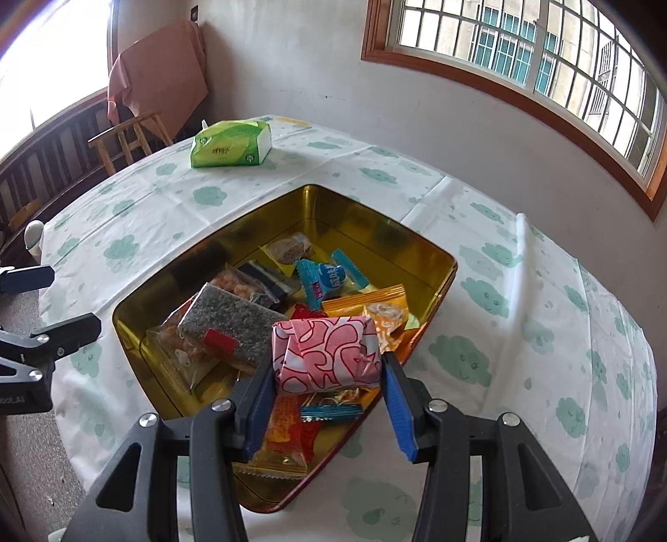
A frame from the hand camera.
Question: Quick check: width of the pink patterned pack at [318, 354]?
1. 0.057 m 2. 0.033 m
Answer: 2

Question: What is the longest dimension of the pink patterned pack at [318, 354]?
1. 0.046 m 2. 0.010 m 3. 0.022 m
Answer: 1

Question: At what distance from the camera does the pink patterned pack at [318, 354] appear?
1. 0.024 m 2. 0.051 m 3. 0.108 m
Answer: 3

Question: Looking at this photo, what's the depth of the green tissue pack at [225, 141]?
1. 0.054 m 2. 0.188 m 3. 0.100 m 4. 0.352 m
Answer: 4

